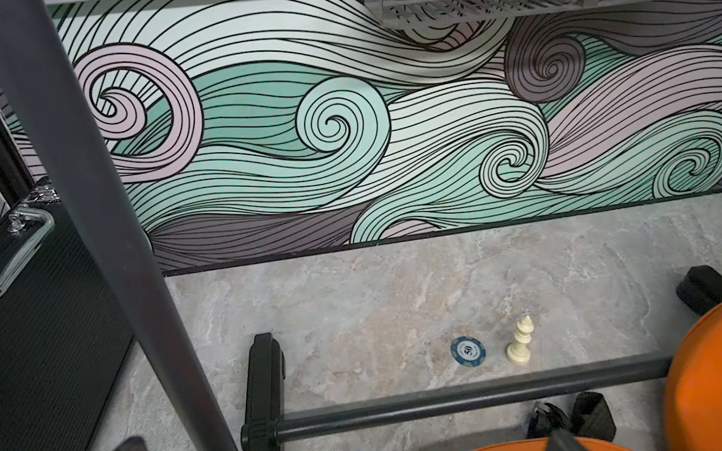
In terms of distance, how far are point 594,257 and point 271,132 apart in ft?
1.673

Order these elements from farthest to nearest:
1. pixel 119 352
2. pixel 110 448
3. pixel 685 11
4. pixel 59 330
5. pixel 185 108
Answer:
1. pixel 685 11
2. pixel 185 108
3. pixel 119 352
4. pixel 110 448
5. pixel 59 330

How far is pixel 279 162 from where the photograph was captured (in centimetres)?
61.2

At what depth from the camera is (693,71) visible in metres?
0.642

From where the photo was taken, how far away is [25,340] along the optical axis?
0.337 metres

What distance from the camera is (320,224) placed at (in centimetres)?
68.0

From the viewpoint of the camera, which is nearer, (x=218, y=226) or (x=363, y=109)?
(x=363, y=109)

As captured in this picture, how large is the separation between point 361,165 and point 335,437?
359 mm

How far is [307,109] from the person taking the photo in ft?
1.888

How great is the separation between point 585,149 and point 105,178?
722 mm

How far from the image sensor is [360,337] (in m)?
0.532

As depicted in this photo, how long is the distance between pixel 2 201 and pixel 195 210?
245 millimetres

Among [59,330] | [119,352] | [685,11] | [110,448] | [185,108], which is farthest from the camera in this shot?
[685,11]

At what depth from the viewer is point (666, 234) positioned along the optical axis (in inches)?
25.98

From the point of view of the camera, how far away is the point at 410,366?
1.635 ft

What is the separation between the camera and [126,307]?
18.0 centimetres

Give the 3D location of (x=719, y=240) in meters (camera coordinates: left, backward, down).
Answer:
(-0.544, -0.644, 0.020)

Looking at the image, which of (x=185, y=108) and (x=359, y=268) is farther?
(x=359, y=268)

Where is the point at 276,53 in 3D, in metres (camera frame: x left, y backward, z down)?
(0.113, -0.527, -0.211)

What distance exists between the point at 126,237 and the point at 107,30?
43.8 centimetres

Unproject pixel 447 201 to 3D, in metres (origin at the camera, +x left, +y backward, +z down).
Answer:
(-0.145, -0.699, -0.039)

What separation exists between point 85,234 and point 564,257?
628 mm

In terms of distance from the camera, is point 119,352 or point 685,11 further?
point 685,11
